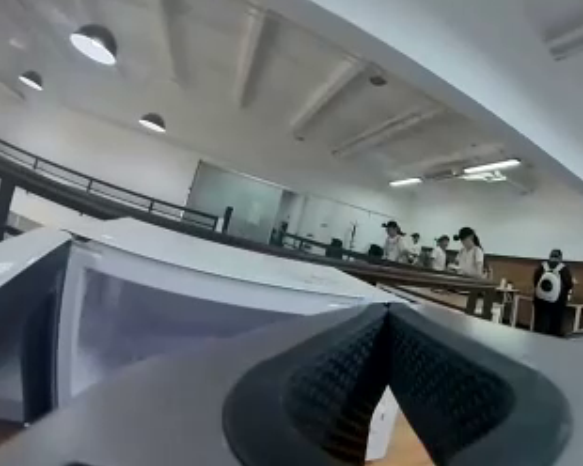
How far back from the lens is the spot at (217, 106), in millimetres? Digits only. 5015
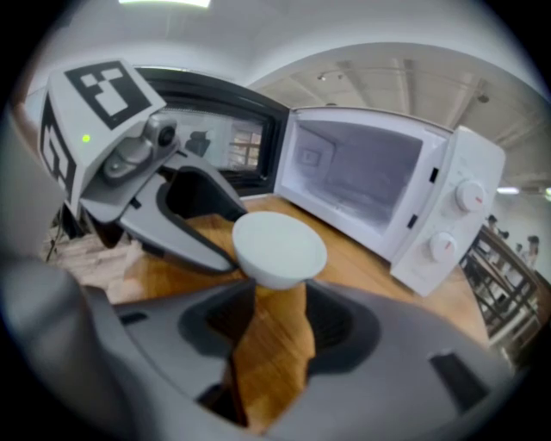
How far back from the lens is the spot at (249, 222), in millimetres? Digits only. 133
